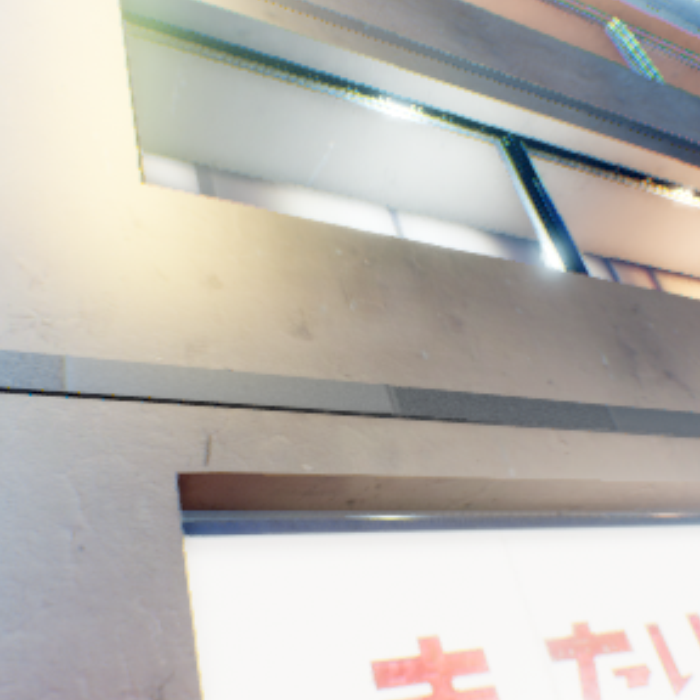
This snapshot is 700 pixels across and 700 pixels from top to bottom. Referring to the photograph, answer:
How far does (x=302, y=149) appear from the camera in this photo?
5.41 m

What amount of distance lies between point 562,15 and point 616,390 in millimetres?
6075

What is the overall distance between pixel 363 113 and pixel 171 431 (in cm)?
333

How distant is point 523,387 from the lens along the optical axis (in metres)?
3.59

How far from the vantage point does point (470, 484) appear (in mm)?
3138

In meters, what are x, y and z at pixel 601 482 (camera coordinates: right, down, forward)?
(1.14, 0.60, 3.45)

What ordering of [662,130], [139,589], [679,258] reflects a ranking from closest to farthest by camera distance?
[139,589] < [662,130] < [679,258]

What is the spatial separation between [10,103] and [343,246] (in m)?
1.49

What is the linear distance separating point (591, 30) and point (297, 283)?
6978 mm

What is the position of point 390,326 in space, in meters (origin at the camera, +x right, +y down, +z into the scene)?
(0.18, -0.09, 3.44)

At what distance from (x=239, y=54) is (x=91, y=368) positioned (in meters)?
2.72

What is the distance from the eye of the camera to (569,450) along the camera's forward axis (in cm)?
346

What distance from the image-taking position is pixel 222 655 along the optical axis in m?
2.43

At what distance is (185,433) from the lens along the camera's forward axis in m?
2.62

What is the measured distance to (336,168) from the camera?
18.4 feet

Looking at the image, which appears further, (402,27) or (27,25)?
(402,27)

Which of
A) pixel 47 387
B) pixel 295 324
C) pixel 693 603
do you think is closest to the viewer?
pixel 47 387

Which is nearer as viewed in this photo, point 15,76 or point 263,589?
point 263,589

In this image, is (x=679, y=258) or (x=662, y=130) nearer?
(x=662, y=130)

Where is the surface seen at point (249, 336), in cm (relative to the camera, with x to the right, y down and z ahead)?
(-38, -4, 303)

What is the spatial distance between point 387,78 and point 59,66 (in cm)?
224

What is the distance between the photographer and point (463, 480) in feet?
10.1

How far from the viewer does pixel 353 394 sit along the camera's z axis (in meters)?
3.08
